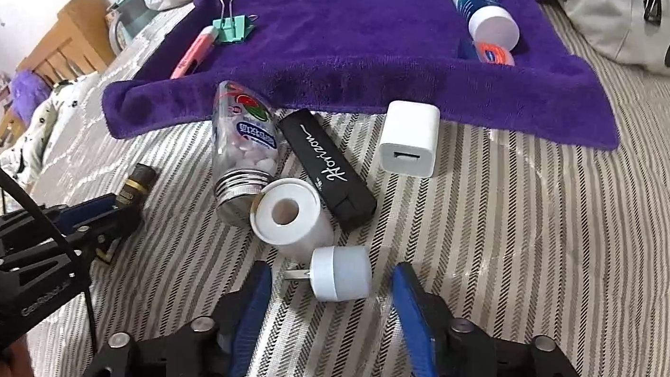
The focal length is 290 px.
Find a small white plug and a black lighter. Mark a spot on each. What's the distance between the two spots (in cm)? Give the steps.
Small white plug: pixel (343, 273), depth ≈ 10.7 cm
Black lighter: pixel (327, 167), depth ≈ 14.5 cm
Difference in the image plane ≈ 4.3 cm
Depth difference = 14.5 − 10.7 = 3.8 cm
Straight-line distance = √(difference in the image plane² + depth difference²) = √(4.3² + 3.8²) = 5.7 cm
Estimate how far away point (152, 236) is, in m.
0.160
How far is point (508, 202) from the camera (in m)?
0.128
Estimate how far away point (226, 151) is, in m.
0.133
